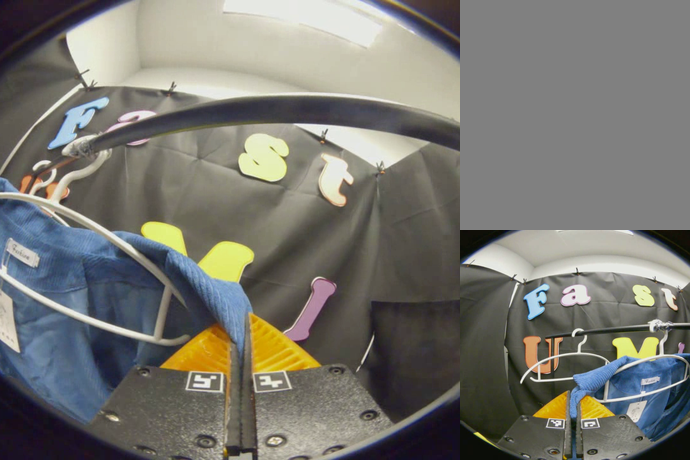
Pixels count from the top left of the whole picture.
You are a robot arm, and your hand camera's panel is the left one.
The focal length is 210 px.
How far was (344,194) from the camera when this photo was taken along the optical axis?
2.638 ft

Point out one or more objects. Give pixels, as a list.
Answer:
- rail (339, 112)
- empty hanger (43, 175)
- loaded hanger (71, 268)
- garment (59, 319)

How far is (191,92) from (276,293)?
1033 mm

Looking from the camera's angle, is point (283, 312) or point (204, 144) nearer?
point (283, 312)

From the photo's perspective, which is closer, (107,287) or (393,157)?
(107,287)

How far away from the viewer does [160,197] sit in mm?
611

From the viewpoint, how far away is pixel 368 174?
2.977 feet

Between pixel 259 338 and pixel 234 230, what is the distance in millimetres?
531

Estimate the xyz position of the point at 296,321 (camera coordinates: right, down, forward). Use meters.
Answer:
(0.218, 0.347, 0.596)

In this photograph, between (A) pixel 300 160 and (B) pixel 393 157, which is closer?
(A) pixel 300 160

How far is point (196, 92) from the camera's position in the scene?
0.78 m

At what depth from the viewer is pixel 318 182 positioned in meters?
0.78

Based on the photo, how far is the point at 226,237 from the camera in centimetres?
62.0

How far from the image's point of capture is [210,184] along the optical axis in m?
0.67

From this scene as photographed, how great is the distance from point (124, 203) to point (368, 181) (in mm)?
1124

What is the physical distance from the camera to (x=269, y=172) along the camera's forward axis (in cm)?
73.6

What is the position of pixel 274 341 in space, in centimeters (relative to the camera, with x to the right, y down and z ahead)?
(2.5, 7.4, 10.2)

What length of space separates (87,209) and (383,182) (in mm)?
1354
